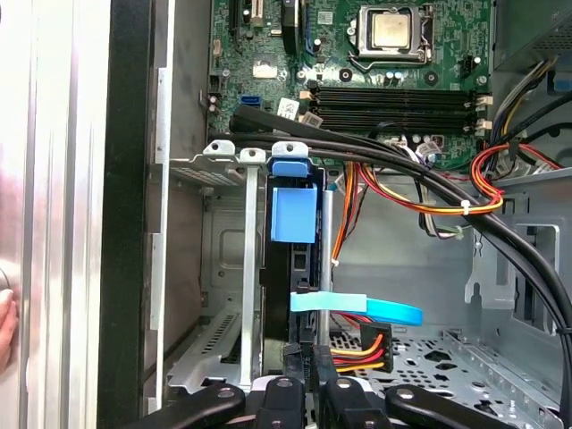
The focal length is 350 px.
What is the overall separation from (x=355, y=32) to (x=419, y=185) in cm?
15.2

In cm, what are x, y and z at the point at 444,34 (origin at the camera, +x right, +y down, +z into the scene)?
(13.9, -16.2, 30.8)

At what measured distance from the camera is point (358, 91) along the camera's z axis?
305 mm

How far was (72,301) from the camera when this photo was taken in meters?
0.333

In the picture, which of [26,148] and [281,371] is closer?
[281,371]

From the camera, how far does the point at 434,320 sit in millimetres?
322

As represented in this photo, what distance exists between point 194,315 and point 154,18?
8.48 inches

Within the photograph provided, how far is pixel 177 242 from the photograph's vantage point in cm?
25.4

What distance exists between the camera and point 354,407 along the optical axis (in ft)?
0.311

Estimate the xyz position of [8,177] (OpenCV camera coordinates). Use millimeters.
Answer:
(-267, -40, 336)

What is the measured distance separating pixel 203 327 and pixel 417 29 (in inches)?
12.35

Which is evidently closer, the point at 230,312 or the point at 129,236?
the point at 129,236

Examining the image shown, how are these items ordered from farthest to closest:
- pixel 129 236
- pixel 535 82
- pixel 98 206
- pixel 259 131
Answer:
pixel 98 206 → pixel 535 82 → pixel 259 131 → pixel 129 236

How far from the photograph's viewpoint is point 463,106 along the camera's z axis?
300mm

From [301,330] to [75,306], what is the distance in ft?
0.859

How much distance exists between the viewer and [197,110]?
291mm

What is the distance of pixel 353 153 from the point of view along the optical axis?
243mm

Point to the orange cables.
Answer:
(435, 210)
